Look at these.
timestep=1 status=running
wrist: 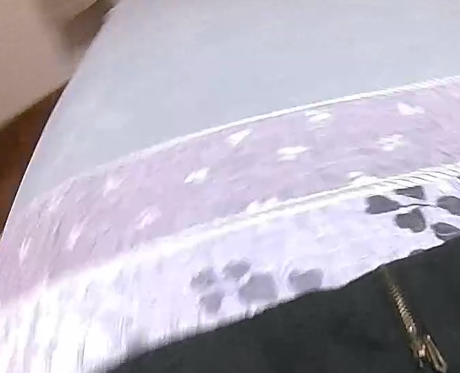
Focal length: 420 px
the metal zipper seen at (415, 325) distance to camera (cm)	20
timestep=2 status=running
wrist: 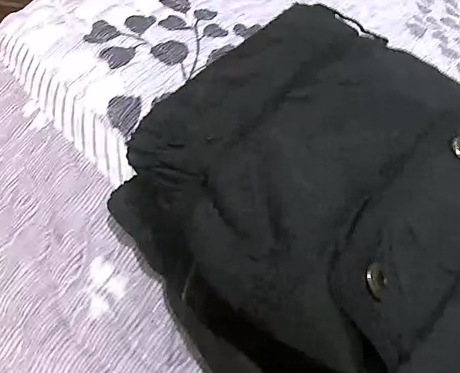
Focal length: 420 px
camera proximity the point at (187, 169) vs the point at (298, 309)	point at (298, 309)
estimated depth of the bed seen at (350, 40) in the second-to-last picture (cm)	54
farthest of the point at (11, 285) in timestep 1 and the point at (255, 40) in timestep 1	point at (255, 40) in timestep 1
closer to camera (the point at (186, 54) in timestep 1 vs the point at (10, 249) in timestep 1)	point at (10, 249) in timestep 1
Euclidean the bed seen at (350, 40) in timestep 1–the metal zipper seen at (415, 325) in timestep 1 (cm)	45
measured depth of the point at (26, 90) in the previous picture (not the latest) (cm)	196
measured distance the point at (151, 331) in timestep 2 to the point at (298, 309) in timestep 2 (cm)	6
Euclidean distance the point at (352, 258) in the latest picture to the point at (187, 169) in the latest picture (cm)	6
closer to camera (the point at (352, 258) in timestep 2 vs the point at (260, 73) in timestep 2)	point at (352, 258) in timestep 2
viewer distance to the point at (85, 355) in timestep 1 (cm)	30
